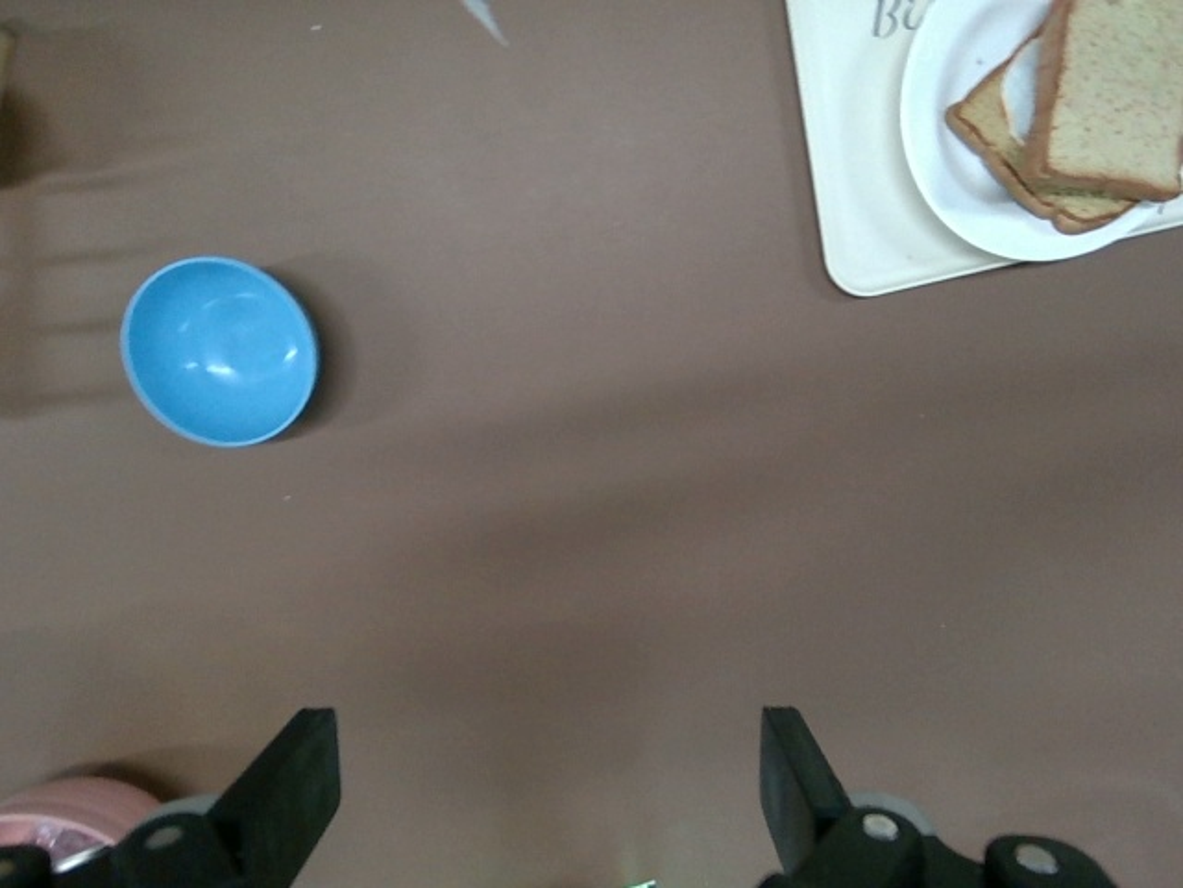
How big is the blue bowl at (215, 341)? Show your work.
Actual size ≈ 13.5 cm
Edge pixels: (169, 425), (269, 276)
Size in the image = √((269 - 169)² + (425 - 276)²) = 179 px
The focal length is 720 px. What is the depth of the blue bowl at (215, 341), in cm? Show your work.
Distance = focal length · actual size / size in the image = 720 · 13.5 / 179 = 54.3 cm
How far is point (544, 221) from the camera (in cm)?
54.2
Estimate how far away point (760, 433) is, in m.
0.584
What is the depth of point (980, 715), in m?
0.648
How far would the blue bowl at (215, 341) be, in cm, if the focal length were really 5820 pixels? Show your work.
Distance = focal length · actual size / size in the image = 5820 · 13.5 / 179 = 438.9 cm
